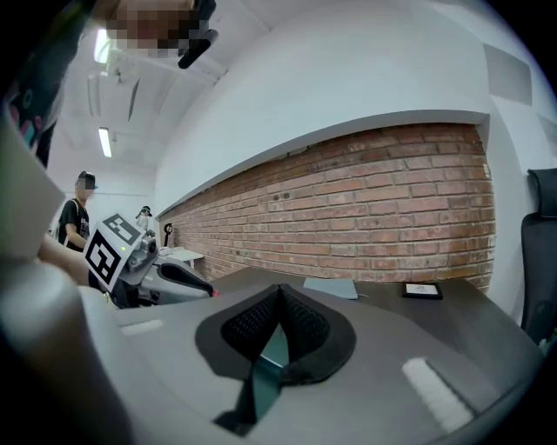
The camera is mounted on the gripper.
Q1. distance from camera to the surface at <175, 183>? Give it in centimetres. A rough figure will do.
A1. 151 centimetres

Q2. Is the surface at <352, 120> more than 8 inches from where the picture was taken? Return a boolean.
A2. true

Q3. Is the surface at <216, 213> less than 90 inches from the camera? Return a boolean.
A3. true

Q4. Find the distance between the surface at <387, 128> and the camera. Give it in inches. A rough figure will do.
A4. 16 inches

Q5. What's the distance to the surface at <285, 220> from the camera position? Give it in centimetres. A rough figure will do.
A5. 71 centimetres

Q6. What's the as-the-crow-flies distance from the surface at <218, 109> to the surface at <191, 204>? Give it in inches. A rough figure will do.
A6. 43 inches

